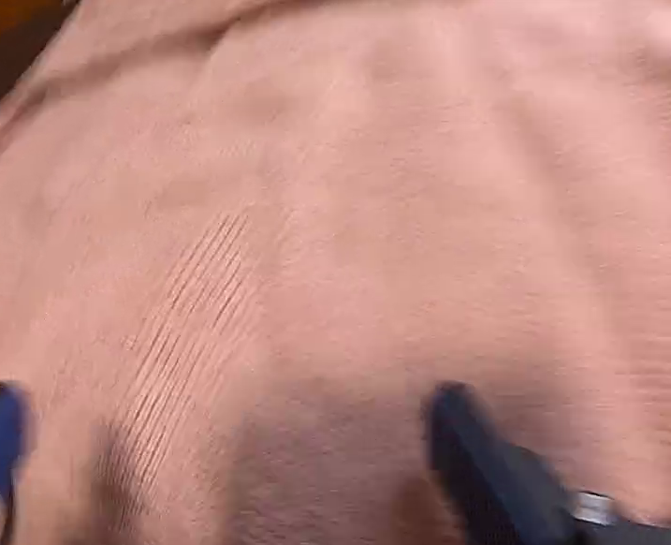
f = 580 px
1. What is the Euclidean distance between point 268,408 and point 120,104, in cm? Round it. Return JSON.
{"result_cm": 22}
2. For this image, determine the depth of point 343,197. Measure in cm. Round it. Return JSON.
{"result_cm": 18}
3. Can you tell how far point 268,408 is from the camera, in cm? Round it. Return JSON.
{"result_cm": 15}
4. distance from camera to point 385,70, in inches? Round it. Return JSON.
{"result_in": 8}
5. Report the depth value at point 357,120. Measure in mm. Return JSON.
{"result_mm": 202}
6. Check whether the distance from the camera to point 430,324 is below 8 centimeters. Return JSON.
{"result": false}
